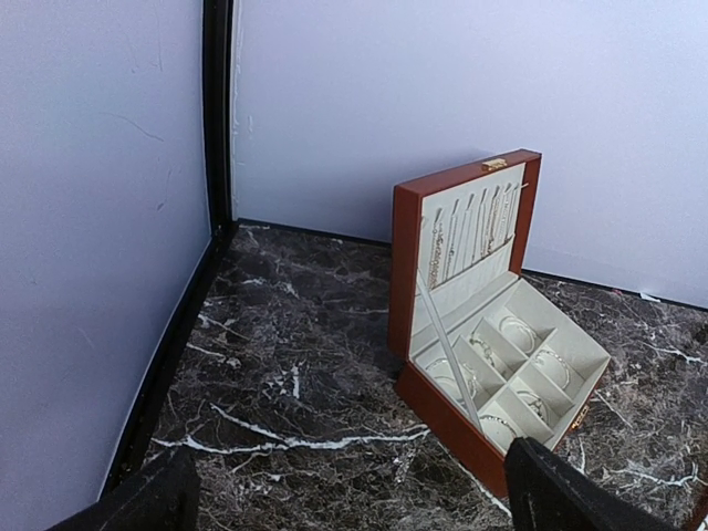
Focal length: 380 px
- Distance the end effector must still advance to come level with the box lid at (462, 216)? No need to be exact.
- Approx. 28 cm
- how far in front of the tool tip is the jewelry box at (450, 240), along the approach
No need to be exact.
- Approx. 28 cm
- Which way should the end effector shift to line up with the box lid at (462, 216), left or right?
- Right
- Find the left/right offset of the jewelry box at (450, 240) relative to the tips of the gripper. No need to be exact.
- Right by 10 cm
